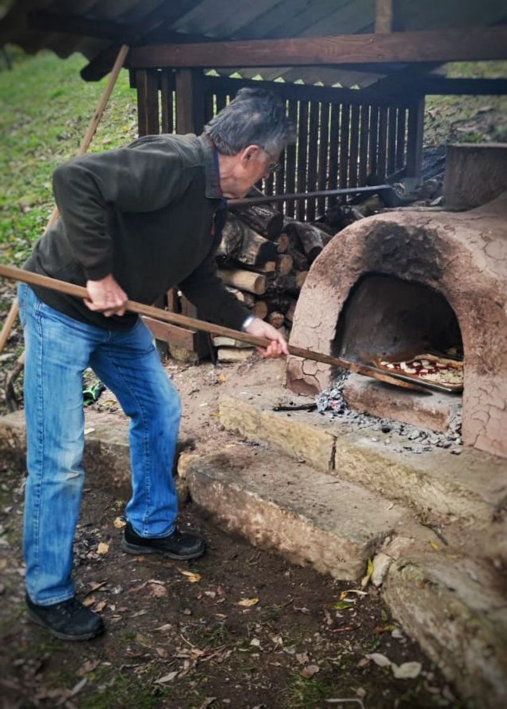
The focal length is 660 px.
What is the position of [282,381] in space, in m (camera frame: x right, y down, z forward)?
(0.21, 0.19, 4.59)

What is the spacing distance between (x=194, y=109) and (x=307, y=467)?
285 cm

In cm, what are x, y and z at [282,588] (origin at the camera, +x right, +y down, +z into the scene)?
(14, 113, 316)

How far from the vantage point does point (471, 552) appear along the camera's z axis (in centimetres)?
280

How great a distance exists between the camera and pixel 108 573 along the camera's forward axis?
3311mm

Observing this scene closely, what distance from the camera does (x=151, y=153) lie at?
2531 mm

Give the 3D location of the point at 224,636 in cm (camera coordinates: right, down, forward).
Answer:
(-13, 124, 288)

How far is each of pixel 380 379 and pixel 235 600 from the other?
1.38m

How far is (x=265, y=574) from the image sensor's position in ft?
10.7

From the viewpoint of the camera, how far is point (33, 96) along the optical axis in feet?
39.4

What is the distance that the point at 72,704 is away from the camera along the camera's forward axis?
244 cm

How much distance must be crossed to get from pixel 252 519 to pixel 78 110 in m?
10.5

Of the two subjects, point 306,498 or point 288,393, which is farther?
point 288,393

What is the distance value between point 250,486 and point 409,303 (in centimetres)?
169

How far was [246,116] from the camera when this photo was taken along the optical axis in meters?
2.67

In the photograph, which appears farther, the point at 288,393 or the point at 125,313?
the point at 288,393

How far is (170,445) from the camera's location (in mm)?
3240

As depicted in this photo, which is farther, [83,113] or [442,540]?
[83,113]

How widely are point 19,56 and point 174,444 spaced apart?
9.61 feet

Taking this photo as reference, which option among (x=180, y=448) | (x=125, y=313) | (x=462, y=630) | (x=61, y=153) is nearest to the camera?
(x=462, y=630)

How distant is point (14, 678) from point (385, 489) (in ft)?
6.17

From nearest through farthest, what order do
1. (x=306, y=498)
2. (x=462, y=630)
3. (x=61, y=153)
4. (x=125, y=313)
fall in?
(x=462, y=630), (x=125, y=313), (x=306, y=498), (x=61, y=153)

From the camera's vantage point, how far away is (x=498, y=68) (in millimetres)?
12656
